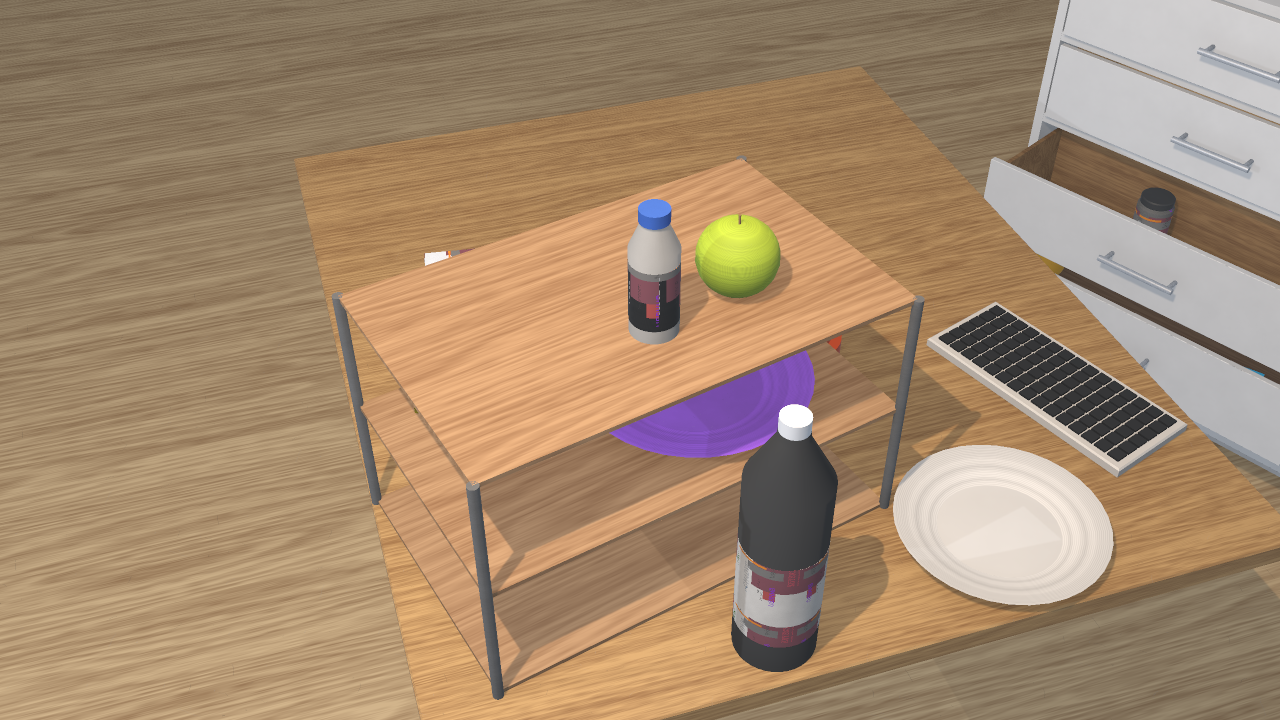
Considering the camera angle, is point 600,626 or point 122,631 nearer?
point 600,626

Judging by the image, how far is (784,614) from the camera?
4.145 feet

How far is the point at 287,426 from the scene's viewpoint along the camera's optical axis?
261.9cm

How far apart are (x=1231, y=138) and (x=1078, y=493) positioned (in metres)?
1.06

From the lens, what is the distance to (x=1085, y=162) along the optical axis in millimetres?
2560

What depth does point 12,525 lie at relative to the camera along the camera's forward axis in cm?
242.0

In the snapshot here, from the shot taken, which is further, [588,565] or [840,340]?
[840,340]

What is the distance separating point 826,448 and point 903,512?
13.6cm

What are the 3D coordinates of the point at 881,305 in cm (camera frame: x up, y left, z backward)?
(5.4, -23.8, -129.5)

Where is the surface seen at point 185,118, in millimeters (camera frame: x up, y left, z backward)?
(649, 1221, -3535)

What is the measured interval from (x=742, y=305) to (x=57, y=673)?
149.0 centimetres

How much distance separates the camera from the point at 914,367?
1678 millimetres

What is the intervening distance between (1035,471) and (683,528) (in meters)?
0.41

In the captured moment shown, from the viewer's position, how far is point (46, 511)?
2447 millimetres

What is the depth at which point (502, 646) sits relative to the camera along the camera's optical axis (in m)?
1.34

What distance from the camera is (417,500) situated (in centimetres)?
149.7

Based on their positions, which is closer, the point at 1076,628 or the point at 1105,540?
the point at 1105,540

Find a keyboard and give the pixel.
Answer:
(1058, 388)
